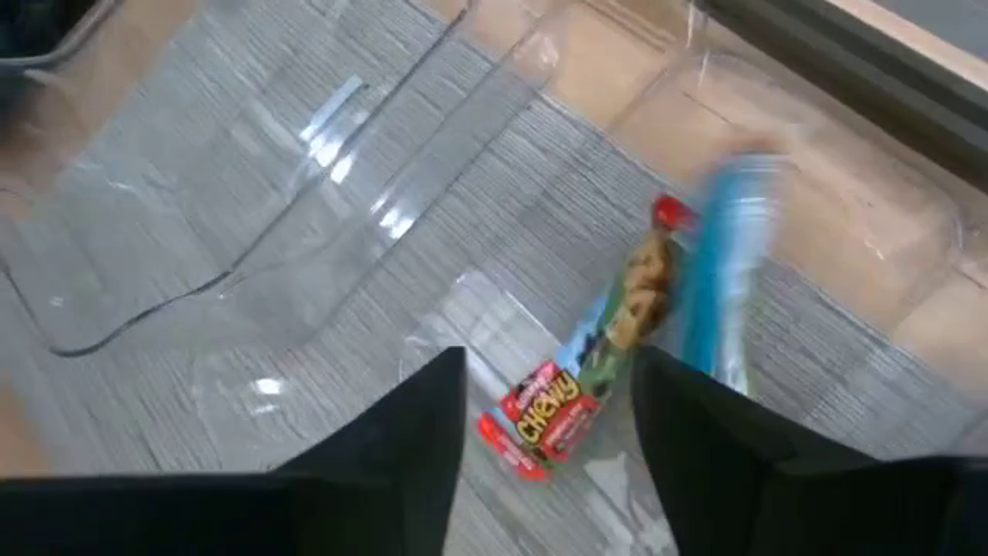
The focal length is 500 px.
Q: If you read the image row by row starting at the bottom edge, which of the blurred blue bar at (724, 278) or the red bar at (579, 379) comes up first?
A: the red bar
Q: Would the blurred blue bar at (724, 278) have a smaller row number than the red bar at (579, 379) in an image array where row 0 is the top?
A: yes
